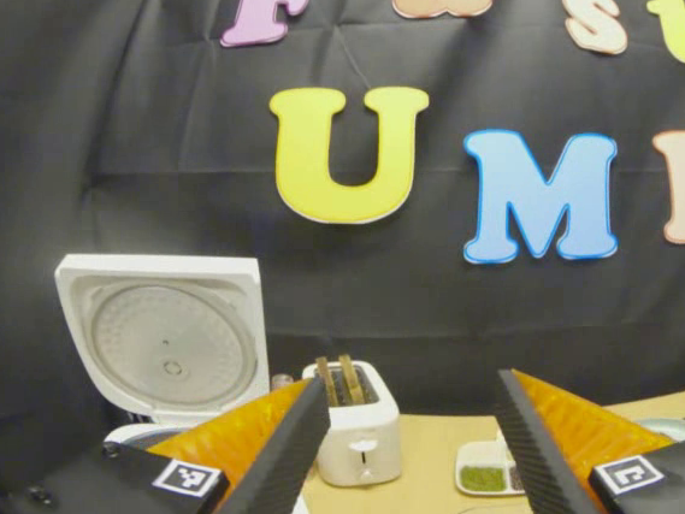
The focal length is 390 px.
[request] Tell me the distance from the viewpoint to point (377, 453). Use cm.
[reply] 52.6 centimetres
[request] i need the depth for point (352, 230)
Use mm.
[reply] 840 millimetres
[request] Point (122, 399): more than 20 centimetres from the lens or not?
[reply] Yes
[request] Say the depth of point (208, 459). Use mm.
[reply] 93 millimetres
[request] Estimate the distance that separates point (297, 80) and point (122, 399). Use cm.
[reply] 83.6 centimetres
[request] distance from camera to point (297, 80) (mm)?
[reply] 833 millimetres
